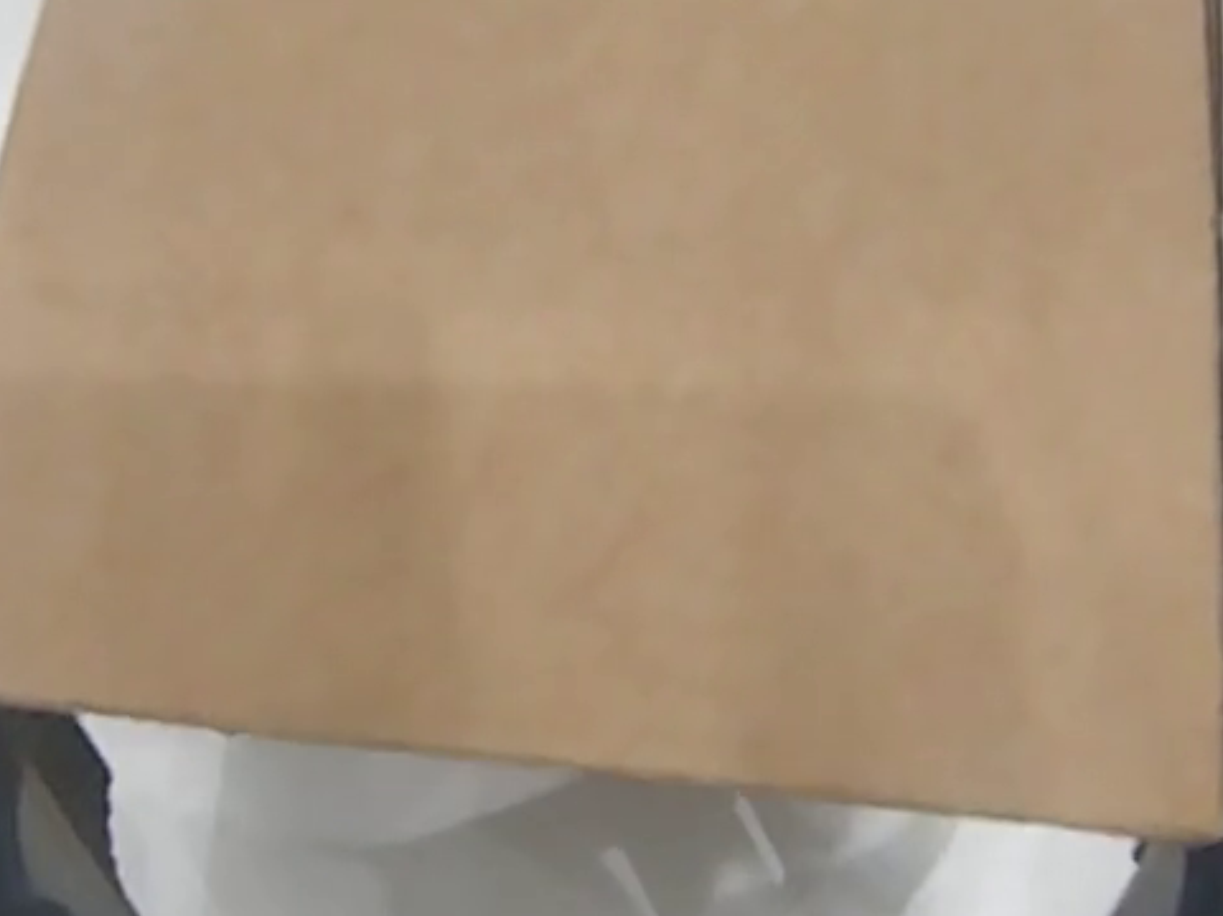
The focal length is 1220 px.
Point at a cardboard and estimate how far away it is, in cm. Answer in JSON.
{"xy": [603, 235], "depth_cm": 7.6}
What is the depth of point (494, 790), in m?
0.144
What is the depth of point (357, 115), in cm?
7.7
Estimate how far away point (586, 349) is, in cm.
7.4
